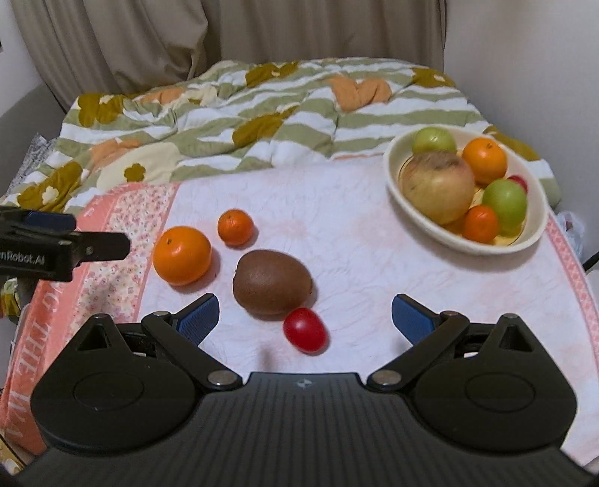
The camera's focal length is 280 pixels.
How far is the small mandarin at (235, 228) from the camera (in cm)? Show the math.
Actual size ≈ 3.6 cm
Opposite edges: (222, 240), (250, 216)
Size in the image = √((250 − 222)² + (240 − 216)²) = 37 px
Distance = focal length × actual size / size in the image = 280 × 3.6 / 37 = 27.2 cm
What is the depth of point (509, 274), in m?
0.215
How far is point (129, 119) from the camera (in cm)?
81.9
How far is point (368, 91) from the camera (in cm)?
79.7
